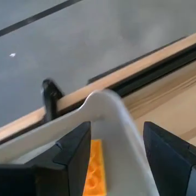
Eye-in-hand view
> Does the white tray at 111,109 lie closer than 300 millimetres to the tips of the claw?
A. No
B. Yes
B
